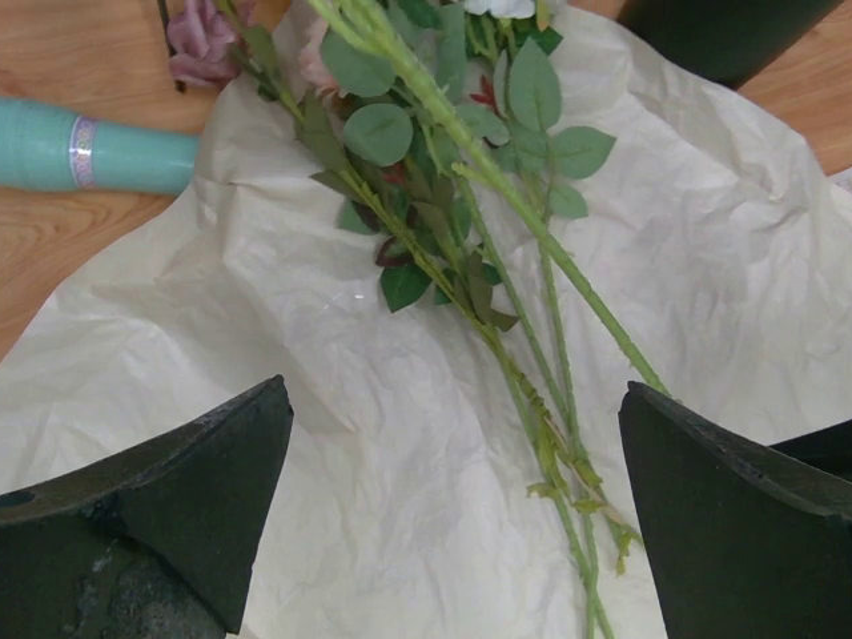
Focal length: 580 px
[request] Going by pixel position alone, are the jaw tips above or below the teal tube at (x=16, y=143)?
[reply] below
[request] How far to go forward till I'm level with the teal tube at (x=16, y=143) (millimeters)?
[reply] 158 millimeters
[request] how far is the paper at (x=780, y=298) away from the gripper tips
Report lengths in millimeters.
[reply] 331 millimeters
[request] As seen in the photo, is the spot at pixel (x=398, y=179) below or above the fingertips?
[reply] above
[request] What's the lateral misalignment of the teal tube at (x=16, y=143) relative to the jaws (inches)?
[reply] 8.4 inches left
